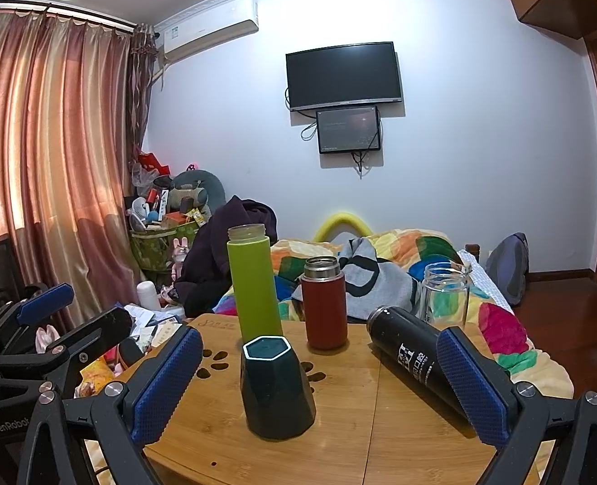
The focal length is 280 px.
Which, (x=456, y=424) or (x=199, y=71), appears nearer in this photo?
(x=456, y=424)

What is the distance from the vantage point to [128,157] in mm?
1984

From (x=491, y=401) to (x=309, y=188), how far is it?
6.304 feet

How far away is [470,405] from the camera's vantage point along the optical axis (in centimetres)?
7.2

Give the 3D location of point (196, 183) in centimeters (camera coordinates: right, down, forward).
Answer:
(-78.1, -45.1, 202.0)

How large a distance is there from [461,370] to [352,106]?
1842 mm

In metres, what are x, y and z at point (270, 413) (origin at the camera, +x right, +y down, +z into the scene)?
(-0.028, 0.156, 0.221)

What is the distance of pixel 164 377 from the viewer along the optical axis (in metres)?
0.080

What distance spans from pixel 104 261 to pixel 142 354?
4.221 feet

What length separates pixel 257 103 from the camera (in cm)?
186.3

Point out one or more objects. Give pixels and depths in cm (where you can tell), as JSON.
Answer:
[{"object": "cup", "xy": [277, 392], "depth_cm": 22.2}, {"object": "bright patchwork quilt", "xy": [423, 259]}, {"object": "black flask", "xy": [414, 356], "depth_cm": 27.1}, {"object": "clear glass jar", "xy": [445, 293]}]

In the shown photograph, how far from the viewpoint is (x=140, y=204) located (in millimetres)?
1978

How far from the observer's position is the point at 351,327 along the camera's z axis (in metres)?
0.443

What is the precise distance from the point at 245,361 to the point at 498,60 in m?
2.251

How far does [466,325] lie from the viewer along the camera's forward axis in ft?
1.262

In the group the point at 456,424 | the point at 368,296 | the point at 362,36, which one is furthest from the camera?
the point at 362,36

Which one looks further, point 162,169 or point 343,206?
point 162,169

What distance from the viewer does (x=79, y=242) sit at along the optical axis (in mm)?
1442
